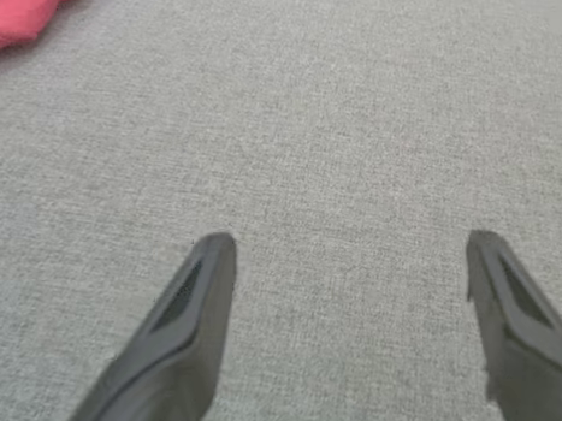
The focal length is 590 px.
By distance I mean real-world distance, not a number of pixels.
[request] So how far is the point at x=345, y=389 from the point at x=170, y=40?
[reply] Approximately 19.6 cm.
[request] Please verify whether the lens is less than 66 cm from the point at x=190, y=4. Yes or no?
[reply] Yes
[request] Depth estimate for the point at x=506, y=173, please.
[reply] Roughly 23.1 cm from the viewpoint.
